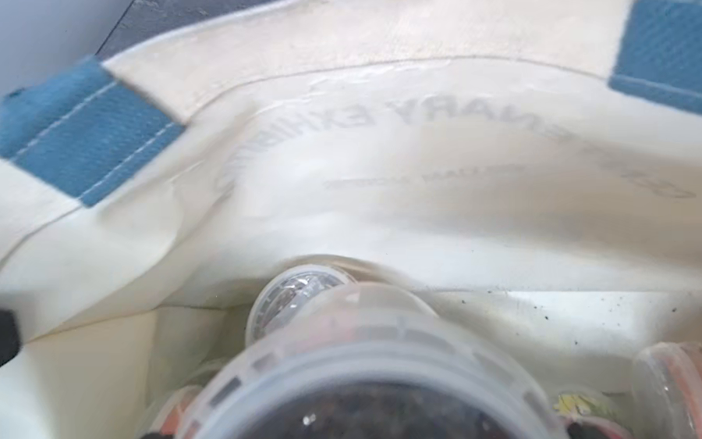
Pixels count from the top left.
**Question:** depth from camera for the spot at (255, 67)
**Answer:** 13.5 centimeters

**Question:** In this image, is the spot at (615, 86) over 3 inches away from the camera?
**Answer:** Yes

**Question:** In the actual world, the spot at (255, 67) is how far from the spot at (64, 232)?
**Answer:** 8.4 centimeters

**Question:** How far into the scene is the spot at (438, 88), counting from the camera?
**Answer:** 13.2 centimeters

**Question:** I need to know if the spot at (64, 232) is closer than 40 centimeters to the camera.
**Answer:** Yes

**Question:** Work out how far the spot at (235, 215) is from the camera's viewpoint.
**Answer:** 21.8 centimeters

